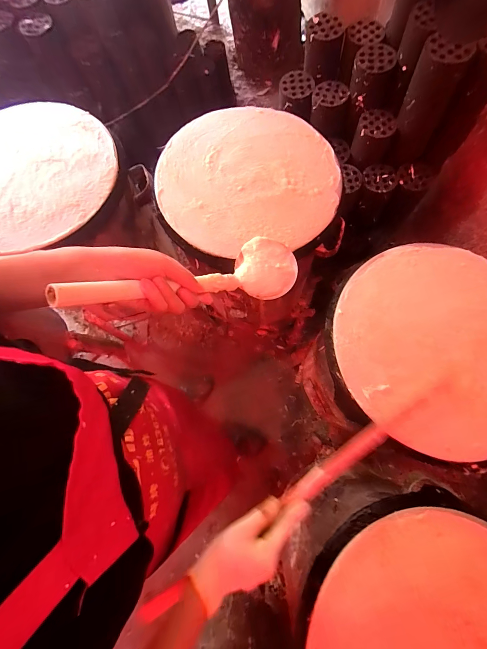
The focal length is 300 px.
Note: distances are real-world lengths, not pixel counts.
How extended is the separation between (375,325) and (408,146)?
1.932ft

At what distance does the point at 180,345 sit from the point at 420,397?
1064 millimetres

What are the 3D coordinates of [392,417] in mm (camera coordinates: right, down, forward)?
(239, 144, 457)

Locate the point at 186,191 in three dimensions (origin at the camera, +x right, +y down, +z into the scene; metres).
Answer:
(-0.110, -0.270, 0.588)

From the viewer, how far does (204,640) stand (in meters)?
0.695

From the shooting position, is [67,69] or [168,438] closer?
[168,438]

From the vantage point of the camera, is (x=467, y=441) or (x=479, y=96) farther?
(x=479, y=96)

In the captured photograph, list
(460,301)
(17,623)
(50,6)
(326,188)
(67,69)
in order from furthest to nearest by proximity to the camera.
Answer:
1. (67,69)
2. (50,6)
3. (326,188)
4. (460,301)
5. (17,623)

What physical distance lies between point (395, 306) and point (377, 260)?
0.098m

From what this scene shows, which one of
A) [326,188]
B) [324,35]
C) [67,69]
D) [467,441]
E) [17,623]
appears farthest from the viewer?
[67,69]

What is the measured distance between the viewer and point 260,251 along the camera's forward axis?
0.449 metres

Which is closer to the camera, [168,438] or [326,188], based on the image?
[168,438]

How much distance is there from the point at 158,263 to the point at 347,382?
348 mm

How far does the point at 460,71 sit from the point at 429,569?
921mm

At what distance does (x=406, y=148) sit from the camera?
29.74 inches

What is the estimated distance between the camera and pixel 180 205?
579 mm

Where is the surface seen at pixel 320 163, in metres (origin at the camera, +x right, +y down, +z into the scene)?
(0.166, -0.341, 0.595)

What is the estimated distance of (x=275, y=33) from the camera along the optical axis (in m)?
1.401

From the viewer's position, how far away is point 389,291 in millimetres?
515

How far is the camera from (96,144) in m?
0.637

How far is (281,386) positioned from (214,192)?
2.943 feet

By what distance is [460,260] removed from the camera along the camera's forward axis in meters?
0.520

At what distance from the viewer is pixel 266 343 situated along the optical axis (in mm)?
1301
